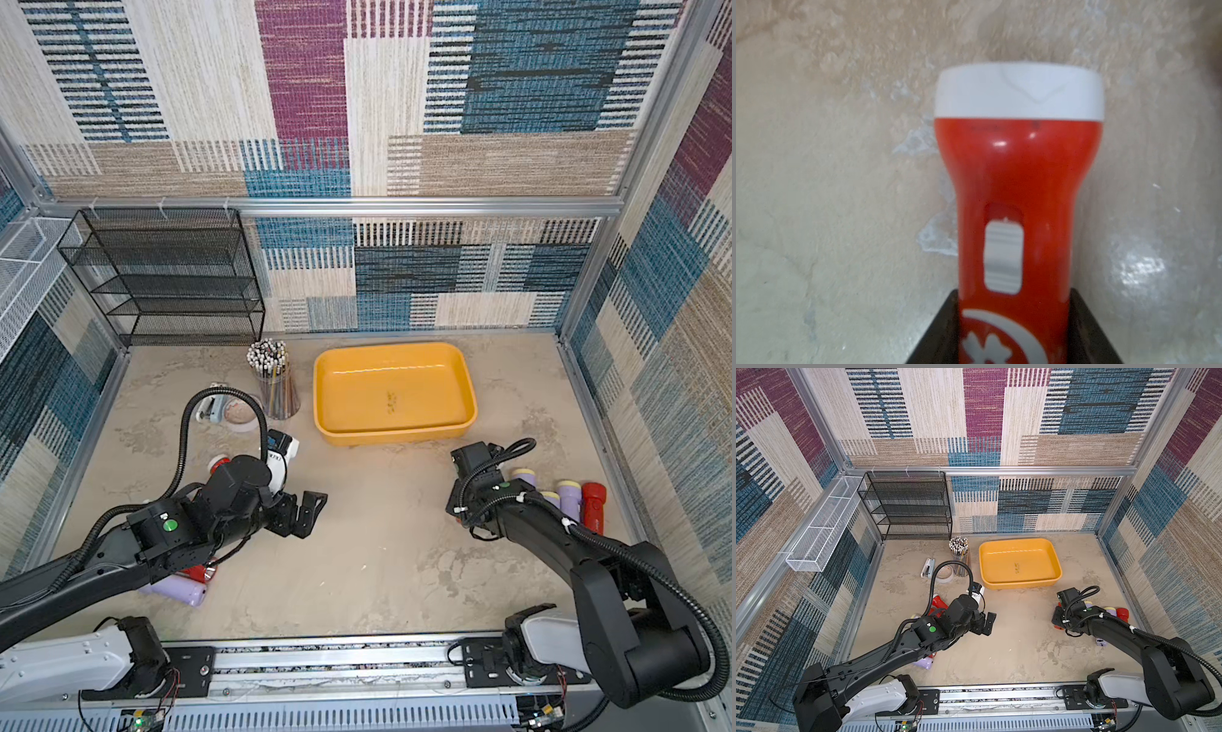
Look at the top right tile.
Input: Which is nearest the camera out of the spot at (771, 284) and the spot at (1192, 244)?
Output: The spot at (1192, 244)
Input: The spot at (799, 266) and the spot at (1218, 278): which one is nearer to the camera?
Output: The spot at (1218, 278)
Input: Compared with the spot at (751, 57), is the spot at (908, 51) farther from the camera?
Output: Nope
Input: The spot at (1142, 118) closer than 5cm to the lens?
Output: Nope
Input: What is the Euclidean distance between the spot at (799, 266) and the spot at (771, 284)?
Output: 1.8cm
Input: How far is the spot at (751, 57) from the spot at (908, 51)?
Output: 7.6cm
